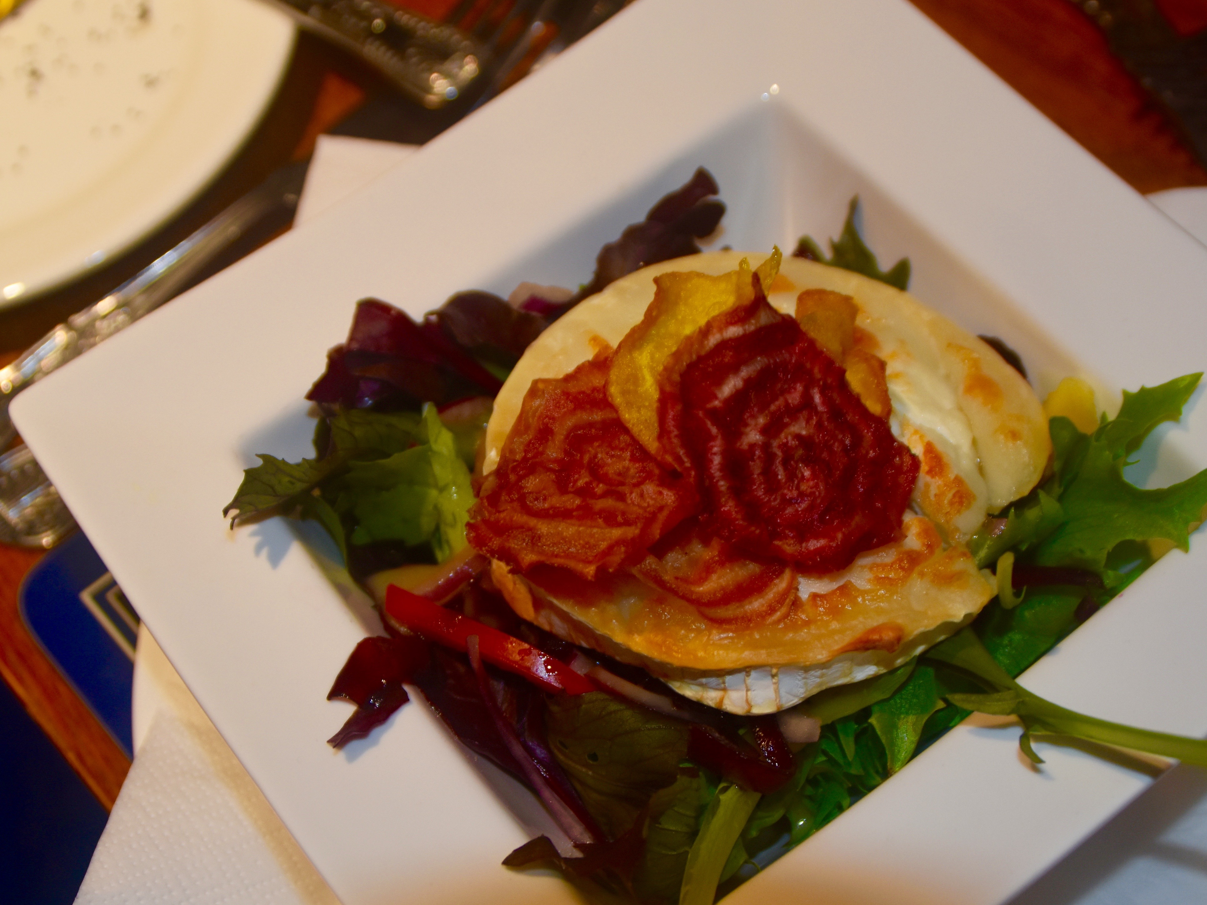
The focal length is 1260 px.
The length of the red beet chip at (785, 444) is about 47 millimeters.
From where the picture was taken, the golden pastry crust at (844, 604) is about 225 millimeters away.
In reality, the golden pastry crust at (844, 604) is 103 millimeters wide.
